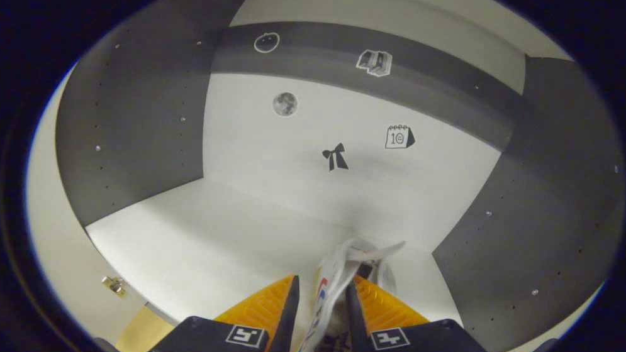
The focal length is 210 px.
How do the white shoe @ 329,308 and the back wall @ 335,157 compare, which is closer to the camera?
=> white shoe
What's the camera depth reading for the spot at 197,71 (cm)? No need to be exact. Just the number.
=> 25
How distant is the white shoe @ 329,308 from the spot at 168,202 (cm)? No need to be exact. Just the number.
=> 30
